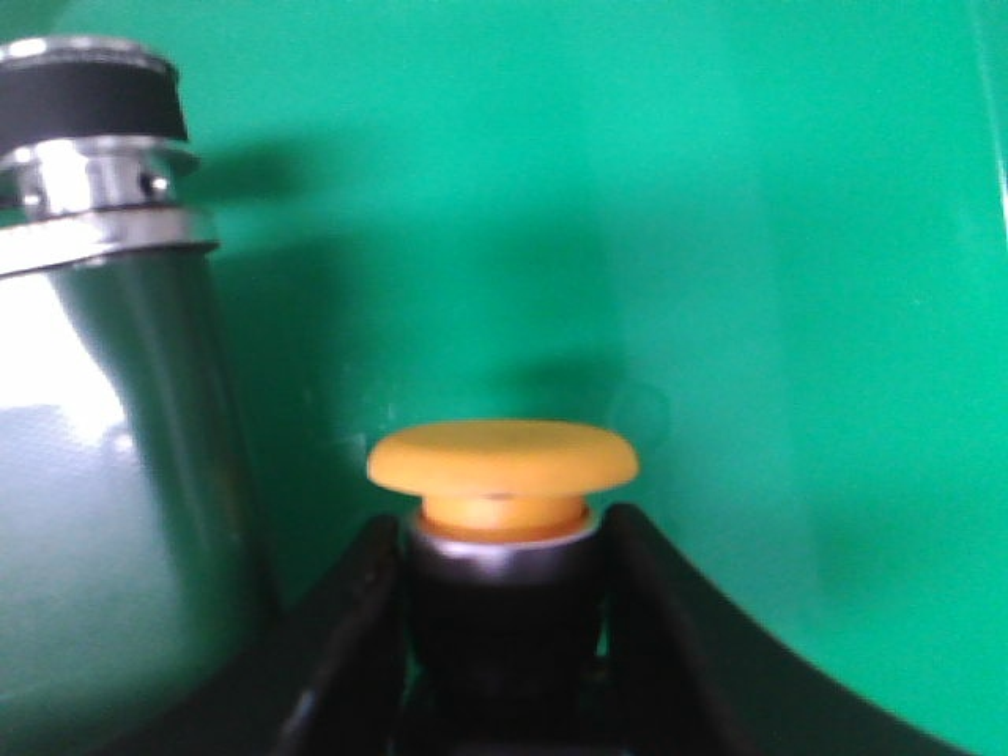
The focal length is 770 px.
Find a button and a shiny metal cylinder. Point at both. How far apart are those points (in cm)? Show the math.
Button: pixel (501, 457), depth ≈ 10.1 cm
Shiny metal cylinder: pixel (93, 394), depth ≈ 10.0 cm
Offset across the image ≈ 5.3 cm
Depth offset = 10.1 - 10.0 = 0.1 cm
Distance = √(offset across the image² + depth offset²) = √(5.3² + 0.1²) = 5.3 cm
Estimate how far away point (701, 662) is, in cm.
7.4
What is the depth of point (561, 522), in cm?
10.3
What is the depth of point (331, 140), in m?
0.156
